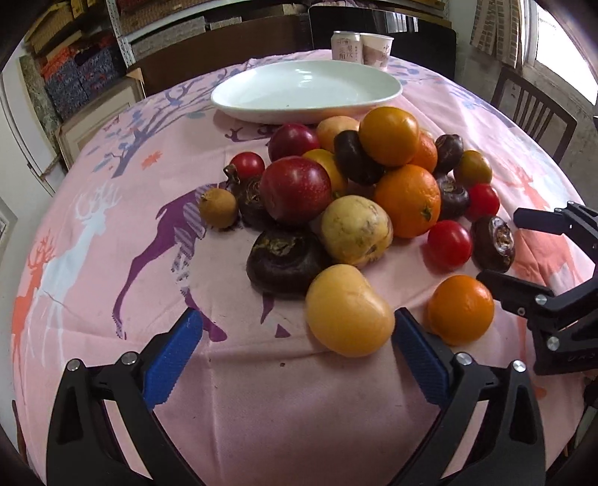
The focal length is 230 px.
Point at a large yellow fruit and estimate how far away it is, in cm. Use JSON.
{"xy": [347, 316], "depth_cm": 8.4}
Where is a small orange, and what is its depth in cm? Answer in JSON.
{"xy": [407, 193], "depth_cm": 11.5}
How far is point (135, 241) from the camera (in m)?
0.164
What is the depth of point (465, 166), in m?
0.141
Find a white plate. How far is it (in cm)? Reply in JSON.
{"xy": [291, 92], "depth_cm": 28.1}
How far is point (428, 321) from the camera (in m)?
0.107
